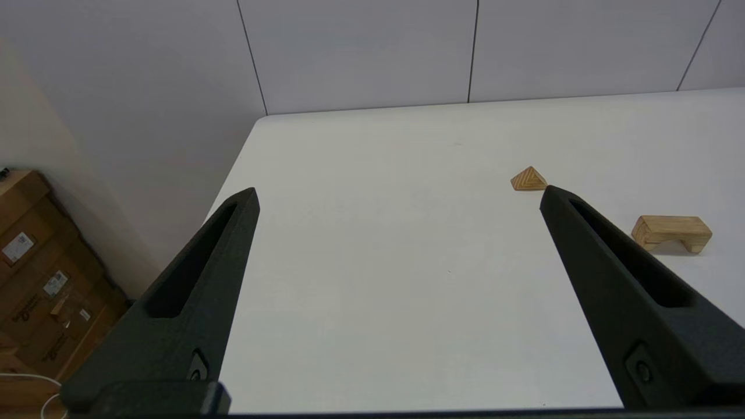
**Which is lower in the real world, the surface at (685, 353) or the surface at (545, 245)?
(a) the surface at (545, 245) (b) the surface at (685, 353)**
(a)

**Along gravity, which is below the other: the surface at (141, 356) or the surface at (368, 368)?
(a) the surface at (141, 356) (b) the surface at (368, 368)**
(b)

